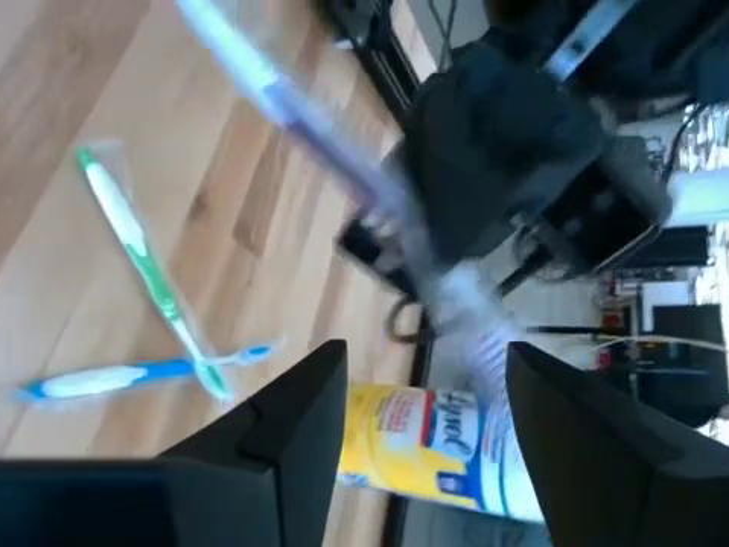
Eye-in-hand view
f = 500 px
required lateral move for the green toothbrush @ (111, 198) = left
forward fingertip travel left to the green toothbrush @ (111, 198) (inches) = 7.9
